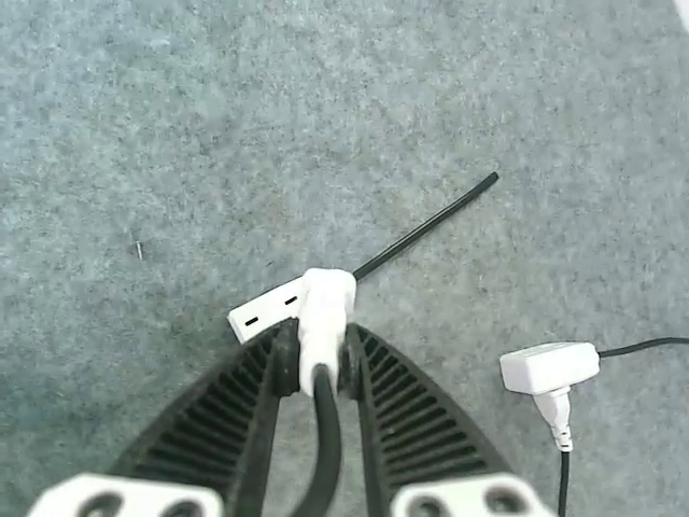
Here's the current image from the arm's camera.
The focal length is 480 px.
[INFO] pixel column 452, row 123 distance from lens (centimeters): 30
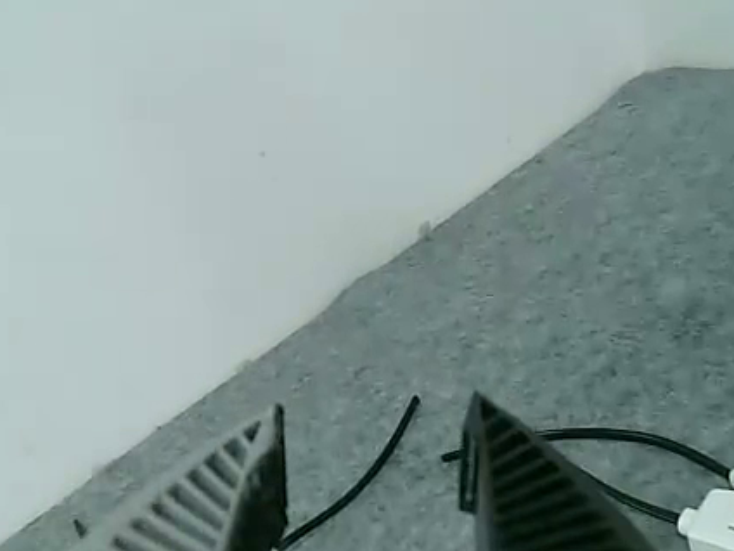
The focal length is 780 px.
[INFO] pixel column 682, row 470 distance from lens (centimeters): 34
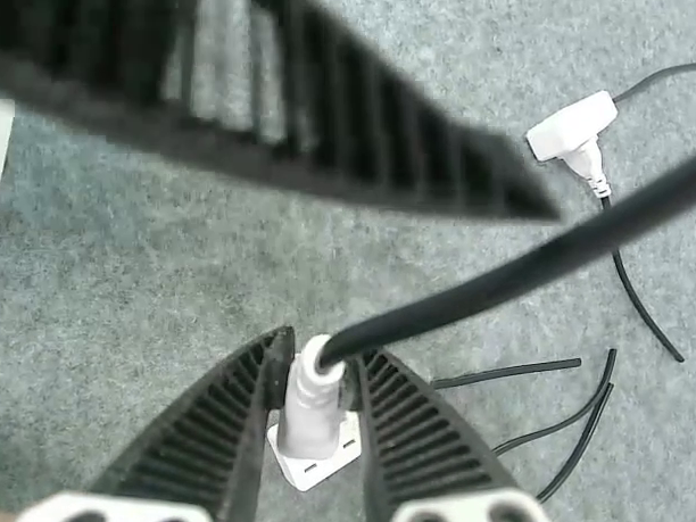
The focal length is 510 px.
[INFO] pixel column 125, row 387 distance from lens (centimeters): 24
